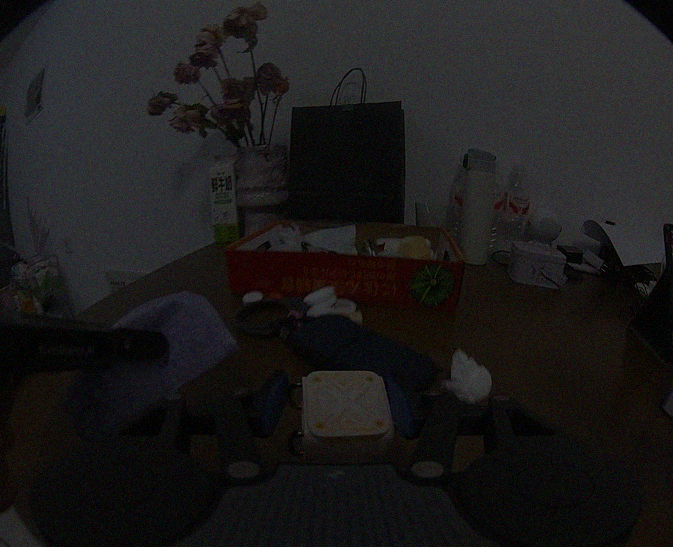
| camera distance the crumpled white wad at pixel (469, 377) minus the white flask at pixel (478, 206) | -11.8 in |
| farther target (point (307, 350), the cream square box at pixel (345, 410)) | Point (307, 350) |
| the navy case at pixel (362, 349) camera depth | 10.4 in |
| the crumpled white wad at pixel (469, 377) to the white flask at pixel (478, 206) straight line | 16.5 in |
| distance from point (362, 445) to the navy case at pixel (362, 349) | 6.1 in |
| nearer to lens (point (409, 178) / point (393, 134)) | Point (393, 134) |
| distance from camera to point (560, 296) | 17.5 in |
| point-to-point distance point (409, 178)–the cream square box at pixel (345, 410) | 26.7 in |
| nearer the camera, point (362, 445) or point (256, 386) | Point (362, 445) |
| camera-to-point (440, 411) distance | 3.2 in |
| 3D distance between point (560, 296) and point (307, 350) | 17.6 in |
